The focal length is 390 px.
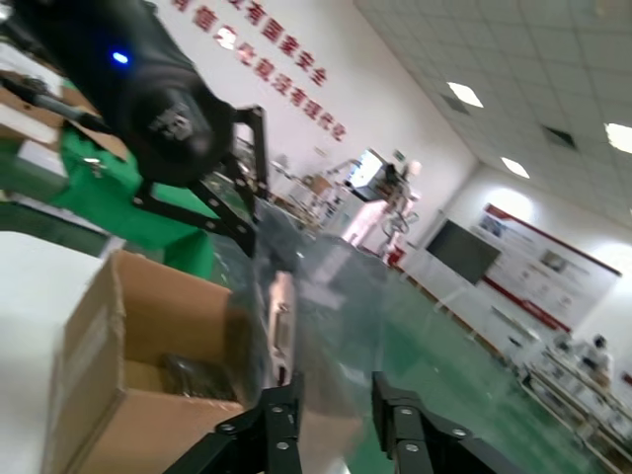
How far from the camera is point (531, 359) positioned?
6.210 meters

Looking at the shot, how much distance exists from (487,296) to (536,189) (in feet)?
7.779

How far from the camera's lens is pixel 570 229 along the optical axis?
6.859 metres

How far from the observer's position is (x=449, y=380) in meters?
4.108

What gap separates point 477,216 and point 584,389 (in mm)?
3568

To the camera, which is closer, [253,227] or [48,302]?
[253,227]

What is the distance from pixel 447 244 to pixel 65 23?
802.3 centimetres

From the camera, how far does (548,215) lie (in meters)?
7.148

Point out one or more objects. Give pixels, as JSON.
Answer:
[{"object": "box", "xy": [129, 355]}, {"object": "shiny bag", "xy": [316, 297]}]

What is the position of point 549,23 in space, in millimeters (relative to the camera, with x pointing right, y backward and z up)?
(2327, -3846, 2178)

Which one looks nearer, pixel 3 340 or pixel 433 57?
pixel 3 340

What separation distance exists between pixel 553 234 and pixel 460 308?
2141 millimetres

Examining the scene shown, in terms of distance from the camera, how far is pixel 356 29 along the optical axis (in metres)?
6.368

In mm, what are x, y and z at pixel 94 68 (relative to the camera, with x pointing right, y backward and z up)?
(-140, -240, 107)

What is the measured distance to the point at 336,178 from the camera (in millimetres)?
7240

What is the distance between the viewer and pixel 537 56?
14.365 ft

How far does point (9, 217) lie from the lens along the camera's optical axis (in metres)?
1.930

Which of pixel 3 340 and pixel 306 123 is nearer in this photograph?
pixel 3 340
